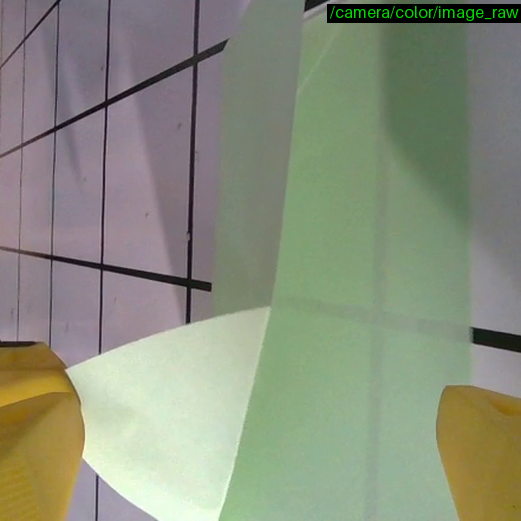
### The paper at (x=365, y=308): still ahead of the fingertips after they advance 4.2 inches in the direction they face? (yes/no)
No

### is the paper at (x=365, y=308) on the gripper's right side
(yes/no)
Yes

